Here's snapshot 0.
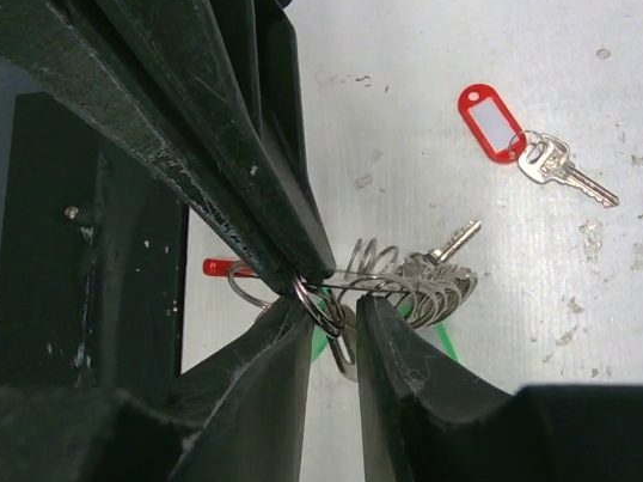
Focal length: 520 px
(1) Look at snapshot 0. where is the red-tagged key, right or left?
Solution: Right.
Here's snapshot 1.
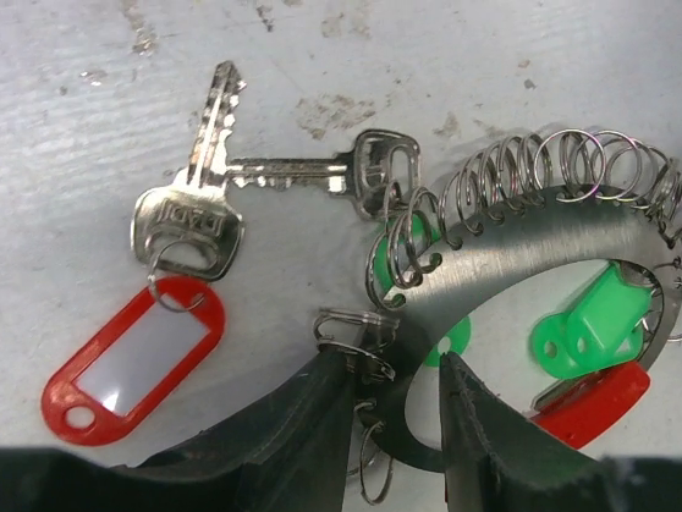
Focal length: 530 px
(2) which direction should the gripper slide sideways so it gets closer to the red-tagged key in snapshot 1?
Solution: Left.
